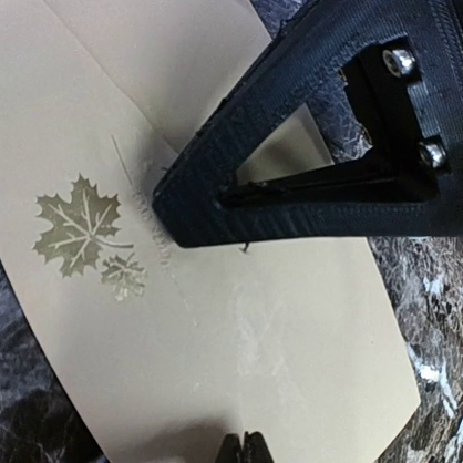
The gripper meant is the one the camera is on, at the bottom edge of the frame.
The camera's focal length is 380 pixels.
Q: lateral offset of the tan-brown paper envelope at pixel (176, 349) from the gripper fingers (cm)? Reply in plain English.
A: The lateral offset of the tan-brown paper envelope at pixel (176, 349) from the gripper fingertips is 1.8cm left.
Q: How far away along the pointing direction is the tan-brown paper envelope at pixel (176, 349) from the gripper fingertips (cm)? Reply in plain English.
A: Moving straight along its axis, the tool tip reaches the level of the tan-brown paper envelope at pixel (176, 349) after 1.3cm.
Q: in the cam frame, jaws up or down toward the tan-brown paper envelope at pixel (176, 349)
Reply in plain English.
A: In image space, the end effector points at the tan-brown paper envelope at pixel (176, 349) after moving up.
